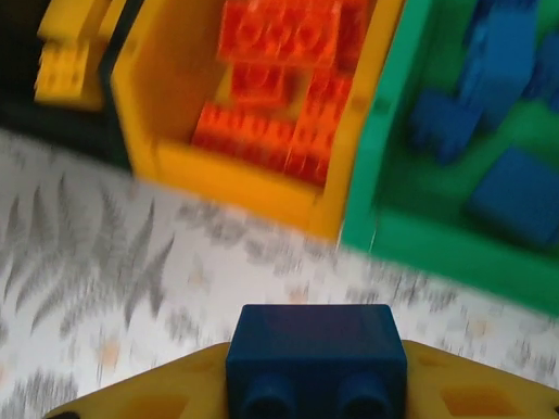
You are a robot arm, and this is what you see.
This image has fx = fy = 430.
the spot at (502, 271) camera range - 18.0 cm
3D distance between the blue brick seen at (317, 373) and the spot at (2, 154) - 32.4 cm
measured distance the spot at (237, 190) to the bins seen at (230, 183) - 0.5 cm
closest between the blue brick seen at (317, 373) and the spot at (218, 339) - the blue brick seen at (317, 373)
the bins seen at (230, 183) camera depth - 22.1 cm
